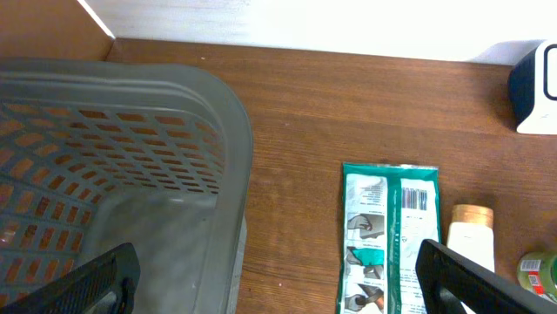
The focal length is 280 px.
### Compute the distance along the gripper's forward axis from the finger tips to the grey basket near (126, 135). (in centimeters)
18 centimeters.

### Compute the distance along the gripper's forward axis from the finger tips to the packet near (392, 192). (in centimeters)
29 centimeters.

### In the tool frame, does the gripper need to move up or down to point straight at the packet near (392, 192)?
Shift down.

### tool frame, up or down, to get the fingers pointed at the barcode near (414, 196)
It's down in the gripper's frame.

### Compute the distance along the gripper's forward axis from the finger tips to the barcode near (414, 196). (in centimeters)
28 centimeters.

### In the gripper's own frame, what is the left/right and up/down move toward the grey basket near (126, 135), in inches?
6 inches left, 1 inch down.

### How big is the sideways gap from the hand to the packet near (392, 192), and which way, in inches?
7 inches right.

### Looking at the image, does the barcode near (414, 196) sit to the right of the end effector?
Yes.

